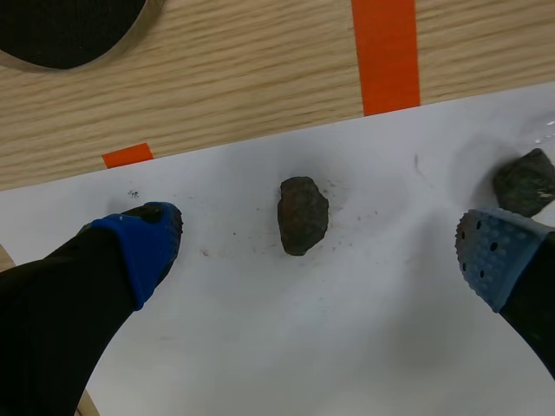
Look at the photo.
how far is pixel (100, 302) from pixel (500, 369) in real life
about 19.1 centimeters
Which object, pixel (263, 131) or pixel (100, 302), has more distance to the camera?
pixel (263, 131)
Looking at this photo, what's the depth of pixel (500, 369)?
about 17.3 centimeters
Pixel (317, 182) or pixel (359, 400), which one's closer?
pixel (317, 182)
What's the depth of pixel (249, 97) in this frame?
about 12.9 centimeters
